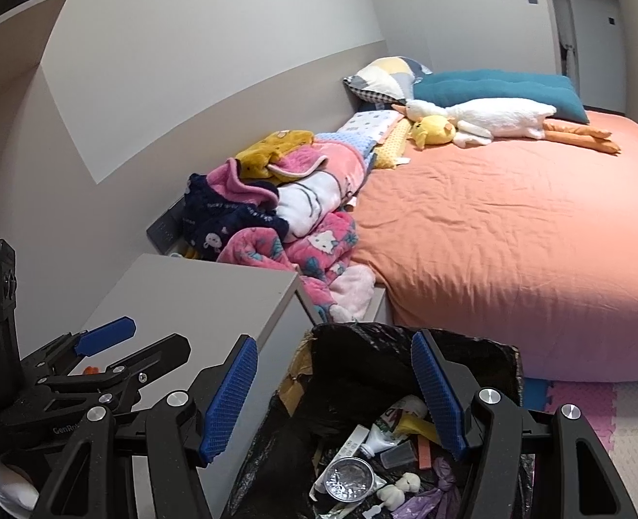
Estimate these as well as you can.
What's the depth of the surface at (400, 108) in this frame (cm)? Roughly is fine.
About 143 cm

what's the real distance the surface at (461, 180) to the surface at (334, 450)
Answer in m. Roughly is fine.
About 0.92 m

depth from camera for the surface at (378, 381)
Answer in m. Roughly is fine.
About 0.48 m

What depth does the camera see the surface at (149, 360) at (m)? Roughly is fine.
About 0.13 m

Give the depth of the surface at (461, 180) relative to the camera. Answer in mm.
About 946 mm

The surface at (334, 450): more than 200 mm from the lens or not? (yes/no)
Yes

